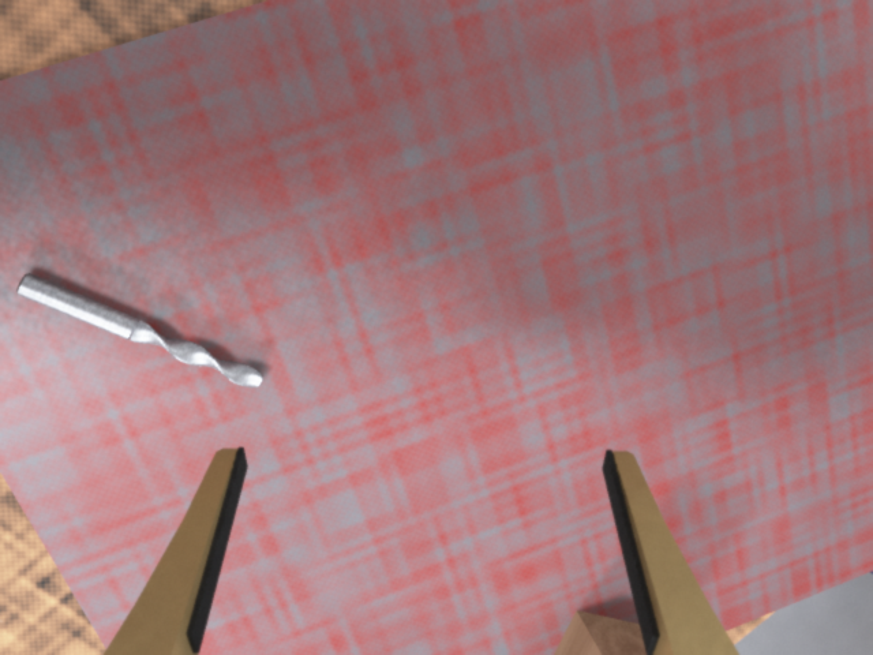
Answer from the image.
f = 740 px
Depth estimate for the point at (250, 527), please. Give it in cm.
The camera is 23.7cm from the point at (250, 527).
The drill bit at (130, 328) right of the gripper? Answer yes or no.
No
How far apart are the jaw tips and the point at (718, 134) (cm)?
15.9cm, roughly.
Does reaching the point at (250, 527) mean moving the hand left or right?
Left, as far as I can tell.
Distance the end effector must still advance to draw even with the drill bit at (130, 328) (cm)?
7.6cm more.
